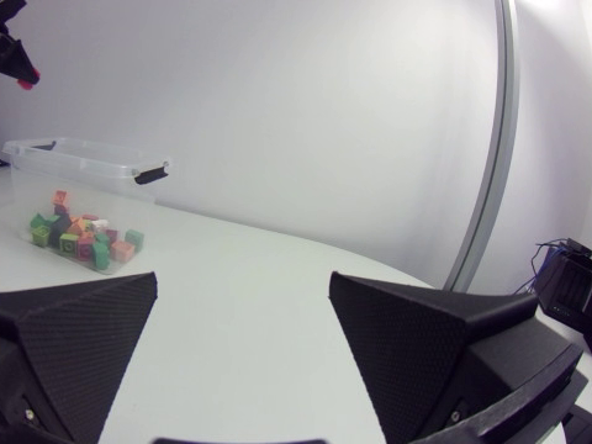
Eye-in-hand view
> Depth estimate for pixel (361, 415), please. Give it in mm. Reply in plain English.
Pixel (361, 415) is at a depth of 257 millimetres.
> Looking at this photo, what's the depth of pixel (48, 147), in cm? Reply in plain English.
The estimated depth of pixel (48, 147) from the camera is 38.4 centimetres.
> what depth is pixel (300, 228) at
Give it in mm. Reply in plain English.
The range from the camera to pixel (300, 228) is 816 millimetres.
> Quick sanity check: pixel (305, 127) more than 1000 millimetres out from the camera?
No.
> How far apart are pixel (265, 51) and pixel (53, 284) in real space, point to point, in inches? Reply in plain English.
Measured in 3D, the distance from pixel (265, 51) to pixel (53, 284) is 28.6 inches.
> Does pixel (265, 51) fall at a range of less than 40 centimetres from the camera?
No.
